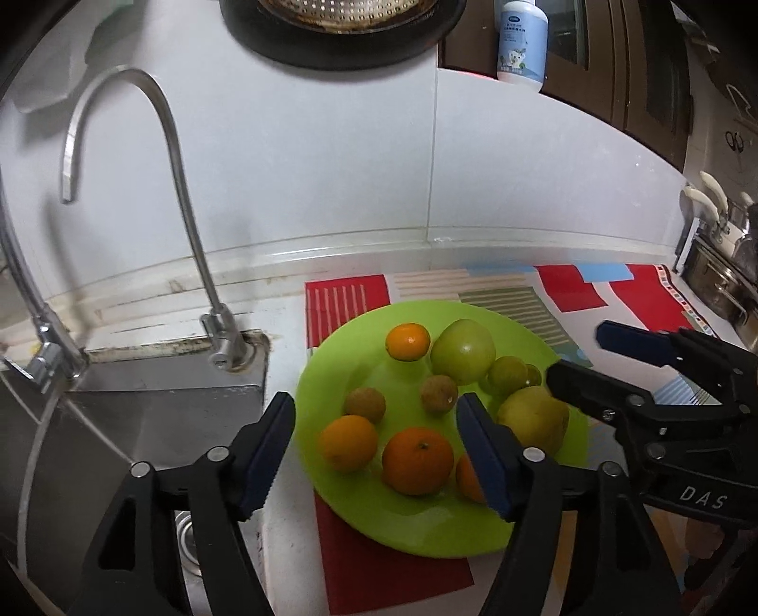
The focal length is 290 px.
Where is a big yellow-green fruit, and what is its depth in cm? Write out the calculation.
Pixel: (462, 354)
Endpoints: (449, 376), (480, 324)
Size in the image = sqrt((480 - 449)^2 + (376 - 324)^2) = 61 px
Actual size ≈ 4.4 cm
Depth = focal length * actual size / size in the image = 290 * 4.4 / 61 = 20.9 cm
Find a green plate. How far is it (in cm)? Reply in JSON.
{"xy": [443, 525], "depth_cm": 13.1}
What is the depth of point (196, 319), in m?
0.29
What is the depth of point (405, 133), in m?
0.24
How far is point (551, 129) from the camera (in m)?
0.25
